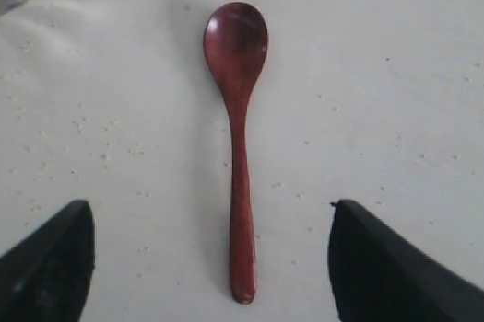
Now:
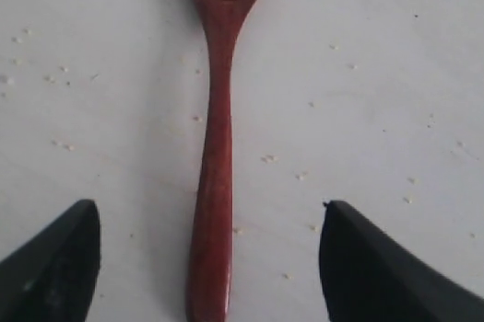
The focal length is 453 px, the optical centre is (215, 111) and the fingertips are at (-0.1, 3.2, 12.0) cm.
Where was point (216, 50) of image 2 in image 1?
[233, 115]
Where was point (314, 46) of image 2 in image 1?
[306, 98]
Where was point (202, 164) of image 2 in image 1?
[231, 195]
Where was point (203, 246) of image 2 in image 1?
[236, 248]
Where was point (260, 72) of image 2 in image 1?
[267, 124]
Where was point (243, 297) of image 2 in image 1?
[268, 278]
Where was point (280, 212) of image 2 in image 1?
[287, 221]
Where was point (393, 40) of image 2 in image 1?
[367, 84]
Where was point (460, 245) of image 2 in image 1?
[421, 230]
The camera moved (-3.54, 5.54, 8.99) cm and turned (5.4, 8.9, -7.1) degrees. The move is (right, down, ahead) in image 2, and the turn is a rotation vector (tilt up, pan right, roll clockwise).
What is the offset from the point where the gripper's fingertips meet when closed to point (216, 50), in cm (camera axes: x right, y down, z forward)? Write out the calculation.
In image 1: (233, 115)
Lens distortion: small
Without the rotation = (233, 115) rotated by (-5.4, -8.9, 7.1) degrees = (159, 156)
Disparity in y = 156 - 50 = 106 px
Pixels from centre = 156 - 111 = 45 px
Depth = (focal length * move down - pixels from centre * move ahead) / disparity = (453 * 5.54 - 45 * 8.99) / 106 = (2509.62 - 404.55) / 106 = 2105.07 / 106 = 19.9 cm
Right of the camera = (x - centre x) * depth / focal length = (216 - 215) * 19.9 / 453 = 0.0 cm
Down from the camera = (y - centre y) * depth / focal length = (50 - 111) * 19.9 / 453 = -2.7 cm
Offset = (right, down, depth) - fingertips = (0.0, -2.7, 19.9) - (-0.1, 3.2, 12.0) = (0.1, -5.9, 7.9) cm
Between the fingers? no
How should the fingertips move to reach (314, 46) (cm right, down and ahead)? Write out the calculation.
In image 1: (306, 98)
Lens distortion: small
Without the rotation = (306, 98) rotated by (-5.4, -8.9, 7.1) degrees = (233, 147)
Disparity in y = 147 - 46 = 101 px
Pixels from centre = 147 - 111 = 36 px
Depth = (focal length * move down - pixels from centre * move ahead) / disparity = (453 * 5.54 - 36 * 8.99) / 101 = (2509.62 - 323.64) / 101 = 2185.98 / 101 = 21.6 cm
Right of the camera = (x - centre x) * depth / focal length = (314 - 215) * 21.6 / 453 = 4.7 cm
Down from the camera = (y - centre y) * depth / focal length = (46 - 111) * 21.6 / 453 = -3.1 cm
Offset = (right, down, depth) - fingertips = (4.7, -3.1, 21.6) - (-0.1, 3.2, 12.0) = (4.8, -6.3, 9.6) cm
Between the fingers? no
